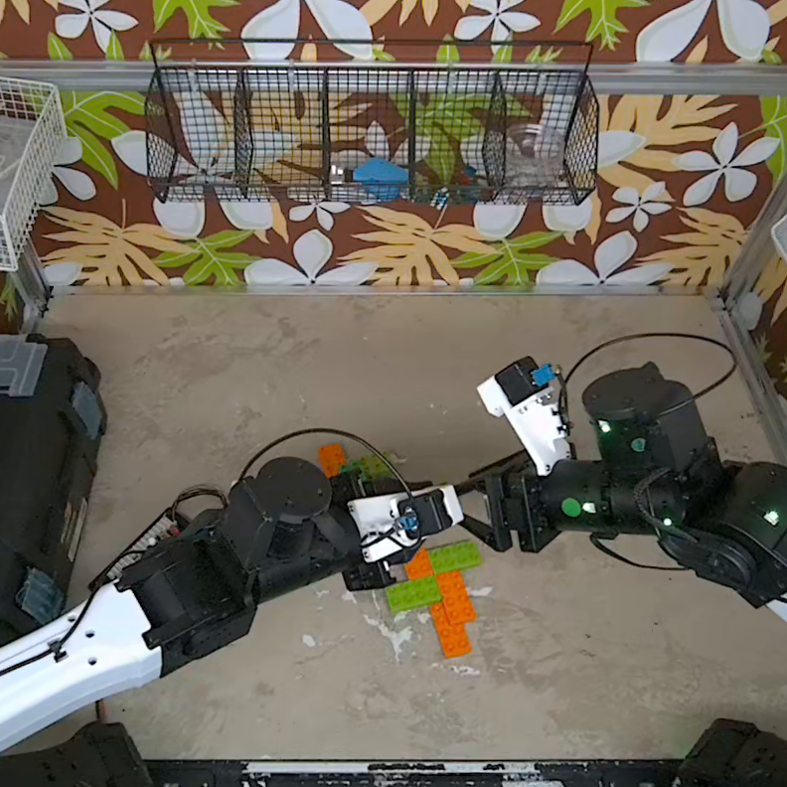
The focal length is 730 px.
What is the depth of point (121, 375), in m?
1.123
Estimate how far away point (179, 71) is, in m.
0.924
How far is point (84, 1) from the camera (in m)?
0.894
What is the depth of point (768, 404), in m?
1.139
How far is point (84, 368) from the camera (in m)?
0.960
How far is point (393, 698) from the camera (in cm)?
83.2
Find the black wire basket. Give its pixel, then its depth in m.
(475, 122), 0.988 m
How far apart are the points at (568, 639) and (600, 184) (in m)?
0.662
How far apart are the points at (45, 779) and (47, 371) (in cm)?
47.5
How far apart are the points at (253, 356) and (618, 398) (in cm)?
72.5
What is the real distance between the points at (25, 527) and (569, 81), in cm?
84.3
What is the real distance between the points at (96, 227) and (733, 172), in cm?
98.8
